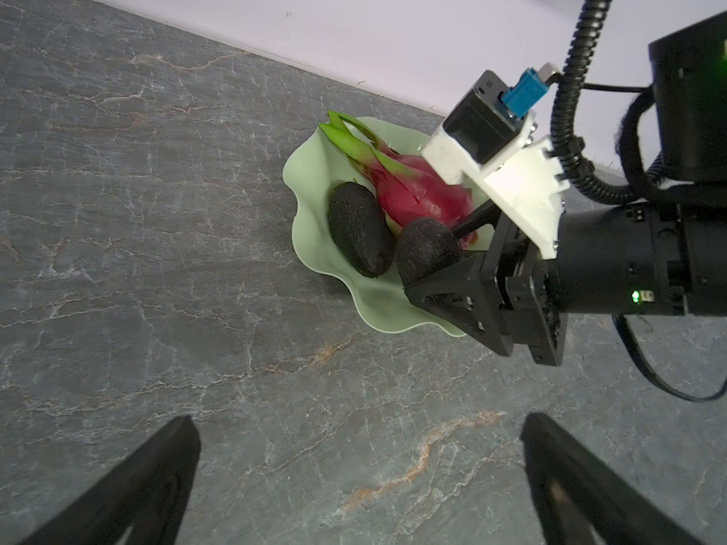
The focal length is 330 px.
Horizontal direction the pale green fruit bowl near x=319, y=166 must be moved in the image to align with the gripper: right.
Decreasing the gripper's distance from the dragon fruit near x=413, y=192 requires a lateral move to the right.
Looking at the black bumpy avocado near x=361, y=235, you'd find the gripper off to the left in this shot.
